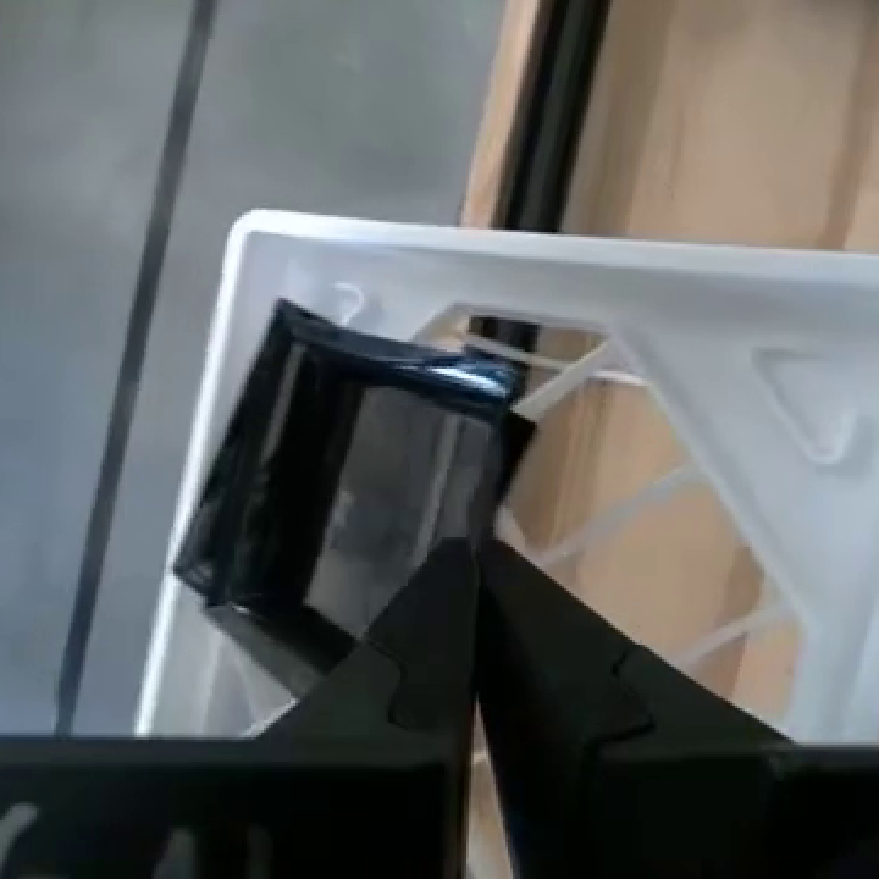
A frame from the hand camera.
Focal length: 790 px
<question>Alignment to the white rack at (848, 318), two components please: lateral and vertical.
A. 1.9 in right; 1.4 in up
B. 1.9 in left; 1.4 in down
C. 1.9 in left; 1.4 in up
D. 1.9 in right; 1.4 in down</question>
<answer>A. 1.9 in right; 1.4 in up</answer>
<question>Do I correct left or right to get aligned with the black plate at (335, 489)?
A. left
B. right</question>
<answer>A. left</answer>
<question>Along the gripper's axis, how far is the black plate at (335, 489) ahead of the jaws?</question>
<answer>1.4 in</answer>
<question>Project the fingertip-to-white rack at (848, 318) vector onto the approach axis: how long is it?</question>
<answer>0.4 in</answer>
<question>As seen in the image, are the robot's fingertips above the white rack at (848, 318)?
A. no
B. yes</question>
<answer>A. no</answer>
